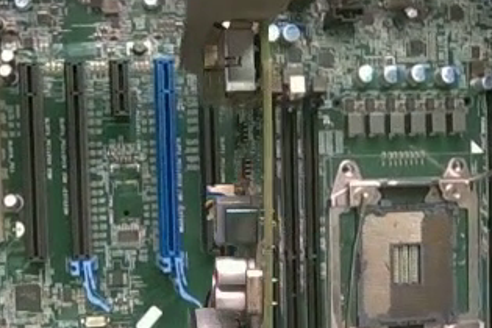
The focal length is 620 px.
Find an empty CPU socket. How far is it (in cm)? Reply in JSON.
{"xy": [405, 263], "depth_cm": 30.1}
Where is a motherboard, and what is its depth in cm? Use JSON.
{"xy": [77, 10], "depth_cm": 28.5}
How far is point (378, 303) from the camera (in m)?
0.300
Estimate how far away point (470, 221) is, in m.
0.305
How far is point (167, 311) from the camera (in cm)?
29.2
